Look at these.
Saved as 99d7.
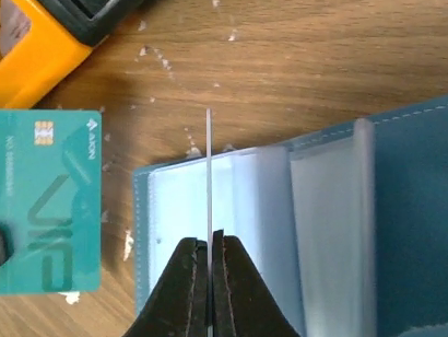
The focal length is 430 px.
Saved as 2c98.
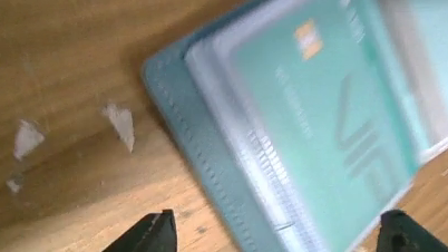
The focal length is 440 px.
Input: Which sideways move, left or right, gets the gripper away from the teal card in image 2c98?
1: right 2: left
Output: 2: left
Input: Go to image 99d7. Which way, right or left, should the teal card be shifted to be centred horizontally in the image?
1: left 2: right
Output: 2: right
